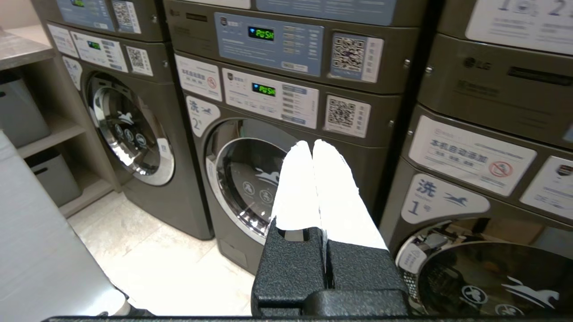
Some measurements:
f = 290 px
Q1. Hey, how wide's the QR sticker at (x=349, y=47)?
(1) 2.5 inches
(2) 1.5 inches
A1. (1)

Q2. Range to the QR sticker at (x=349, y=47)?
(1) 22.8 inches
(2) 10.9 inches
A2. (1)

